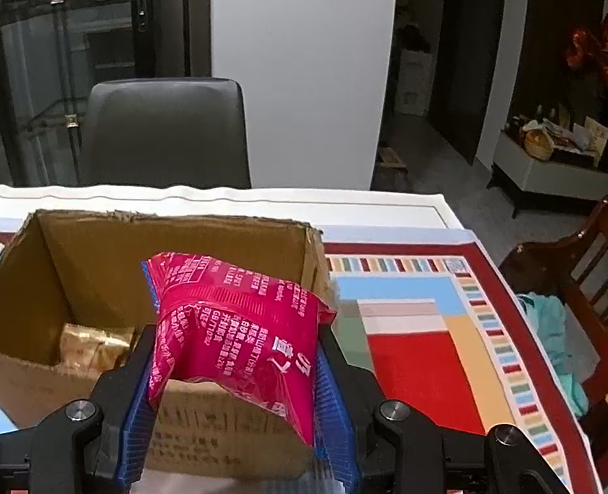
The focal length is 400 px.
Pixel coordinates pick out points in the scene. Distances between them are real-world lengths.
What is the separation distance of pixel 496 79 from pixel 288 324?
9.039 feet

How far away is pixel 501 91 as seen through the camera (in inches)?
88.10

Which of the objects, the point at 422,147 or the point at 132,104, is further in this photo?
the point at 422,147

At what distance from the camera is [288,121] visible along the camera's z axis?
1.340 m

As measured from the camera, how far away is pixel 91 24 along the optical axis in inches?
44.33

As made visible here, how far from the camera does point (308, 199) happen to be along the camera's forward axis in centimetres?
63.8

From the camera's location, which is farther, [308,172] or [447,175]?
[447,175]

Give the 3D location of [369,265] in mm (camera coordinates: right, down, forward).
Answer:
(86, 24, 517)

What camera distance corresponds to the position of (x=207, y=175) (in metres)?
0.852

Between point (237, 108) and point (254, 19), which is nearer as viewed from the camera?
point (237, 108)

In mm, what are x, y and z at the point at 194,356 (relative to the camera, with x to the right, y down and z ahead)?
(-27, 28, 95)

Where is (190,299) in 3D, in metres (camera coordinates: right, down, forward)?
(-0.029, 0.014, 0.100)

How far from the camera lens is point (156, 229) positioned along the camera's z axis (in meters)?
0.293

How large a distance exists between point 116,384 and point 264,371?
36 millimetres

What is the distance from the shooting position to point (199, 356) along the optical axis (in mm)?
95

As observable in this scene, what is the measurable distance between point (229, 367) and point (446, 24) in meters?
3.586

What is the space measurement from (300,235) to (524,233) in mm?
2154

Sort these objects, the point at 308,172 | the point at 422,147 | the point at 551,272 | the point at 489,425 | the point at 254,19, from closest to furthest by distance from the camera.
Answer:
the point at 489,425 → the point at 551,272 → the point at 254,19 → the point at 308,172 → the point at 422,147

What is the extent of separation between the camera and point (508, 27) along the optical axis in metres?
2.018

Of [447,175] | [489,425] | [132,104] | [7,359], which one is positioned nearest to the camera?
[7,359]

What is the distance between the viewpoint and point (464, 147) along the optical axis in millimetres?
2830

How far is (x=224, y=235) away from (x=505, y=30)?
103.01 inches

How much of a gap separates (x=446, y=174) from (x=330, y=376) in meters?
2.668
